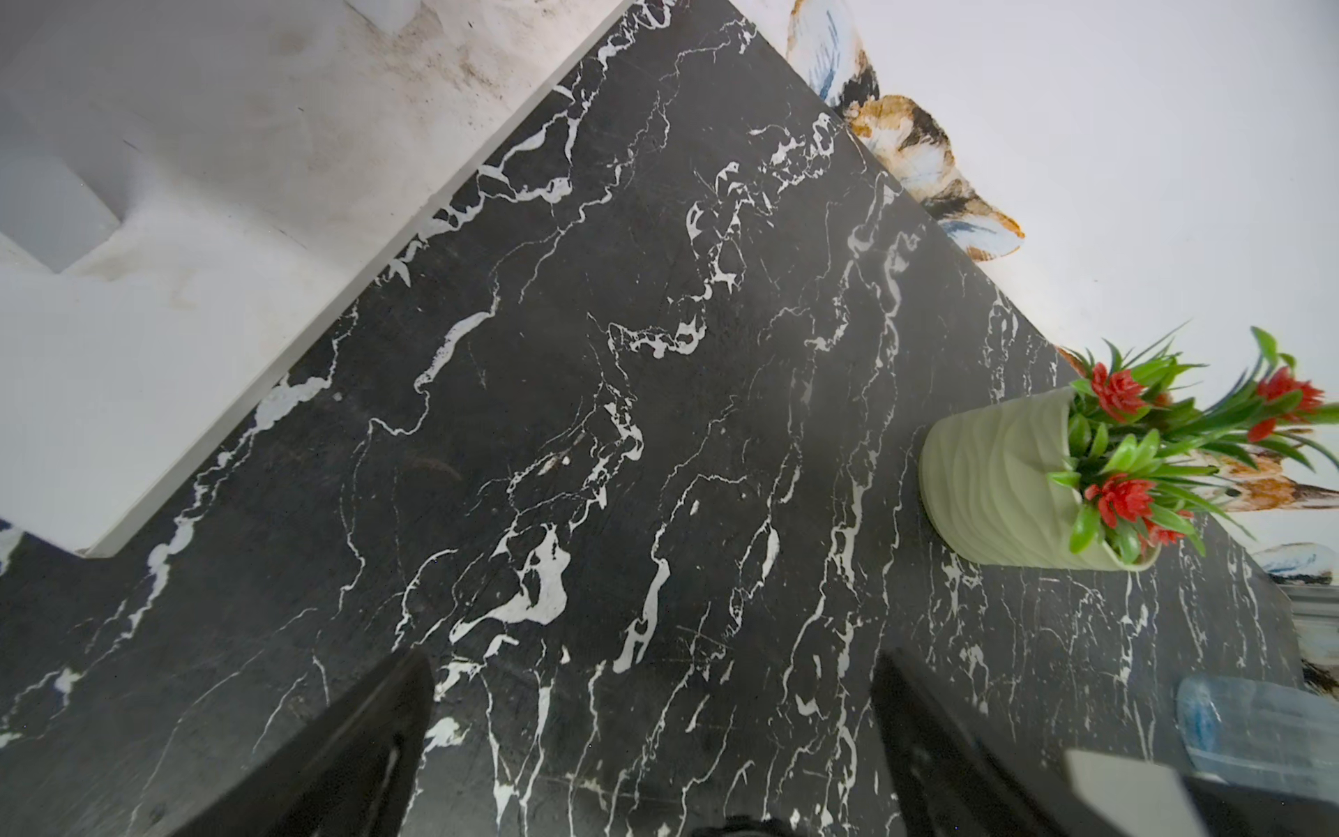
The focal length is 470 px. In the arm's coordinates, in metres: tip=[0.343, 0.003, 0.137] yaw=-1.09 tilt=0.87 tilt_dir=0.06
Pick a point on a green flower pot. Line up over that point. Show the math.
Green flower pot: at (1001, 515)
Going straight down, the gripper lands at: (529, 617)
Offset right in the picture ≈ 0.263 m
Offset up in the picture ≈ 0.046 m
Picture right, in the arm's axes = (cos(yaw), sin(yaw)) = (cos(-1.09), sin(-1.09)) = (0.462, -0.887)
Picture up, in the arm's axes = (-sin(yaw), cos(yaw)) = (0.887, 0.462)
Move = offset right · picture right + offset up · picture up = 0.263 · (0.462, -0.887) + 0.046 · (0.887, 0.462) = (0.162, -0.212) m
New position = tip + move = (0.343, 0.003) + (0.162, -0.212) = (0.505, -0.209) m
Distance to move = √(0.162² + (-0.212)²) = 0.267 m
Lined up already (within 0.02 m)? 0.267 ≥ 0.02, so no
